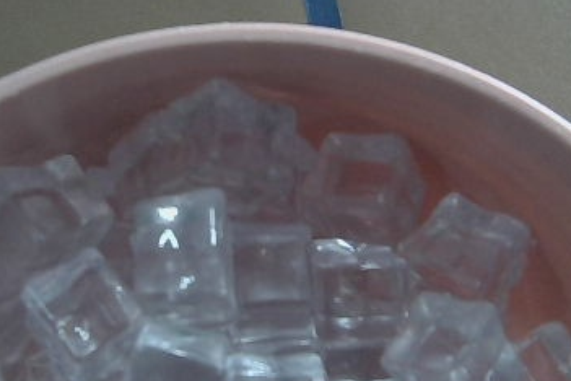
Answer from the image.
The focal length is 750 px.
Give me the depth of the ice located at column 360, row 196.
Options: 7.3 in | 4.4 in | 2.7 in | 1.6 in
7.3 in
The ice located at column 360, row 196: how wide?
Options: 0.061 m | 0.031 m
0.031 m
